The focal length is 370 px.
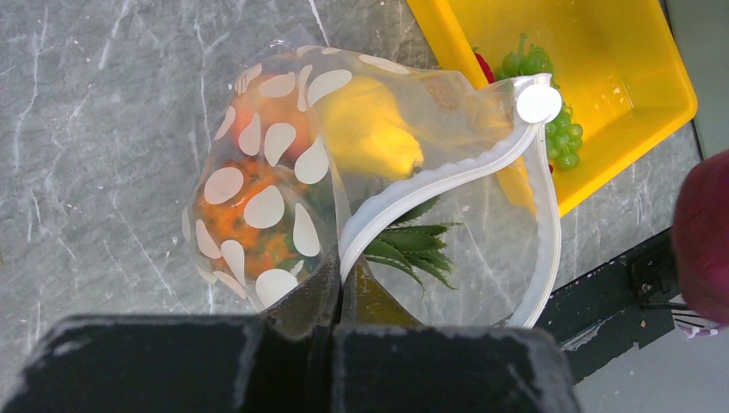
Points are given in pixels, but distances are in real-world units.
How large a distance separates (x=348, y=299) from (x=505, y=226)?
361 millimetres

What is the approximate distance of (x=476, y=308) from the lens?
0.406m

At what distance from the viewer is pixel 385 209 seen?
11.6cm

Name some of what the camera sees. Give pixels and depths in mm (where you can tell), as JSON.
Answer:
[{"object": "pineapple", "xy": [250, 219], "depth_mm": 215}, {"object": "yellow pear", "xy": [374, 129]}]

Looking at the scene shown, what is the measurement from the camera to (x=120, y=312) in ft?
1.016

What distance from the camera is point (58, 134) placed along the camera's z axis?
29.6 centimetres

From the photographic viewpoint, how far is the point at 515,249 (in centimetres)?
41.8

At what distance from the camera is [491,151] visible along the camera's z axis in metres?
0.146

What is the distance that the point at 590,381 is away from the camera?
0.446m

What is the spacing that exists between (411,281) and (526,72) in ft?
0.802

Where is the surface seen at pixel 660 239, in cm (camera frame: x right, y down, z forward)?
(38.7, 4.0, 47.7)

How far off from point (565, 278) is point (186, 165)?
0.429m

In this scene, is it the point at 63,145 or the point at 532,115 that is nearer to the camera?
the point at 532,115

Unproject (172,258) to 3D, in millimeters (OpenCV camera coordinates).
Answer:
(-166, 43, 320)

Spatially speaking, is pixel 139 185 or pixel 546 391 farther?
pixel 139 185

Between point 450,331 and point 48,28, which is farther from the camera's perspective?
point 48,28

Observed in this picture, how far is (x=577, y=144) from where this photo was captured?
407 millimetres

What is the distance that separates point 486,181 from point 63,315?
411 millimetres
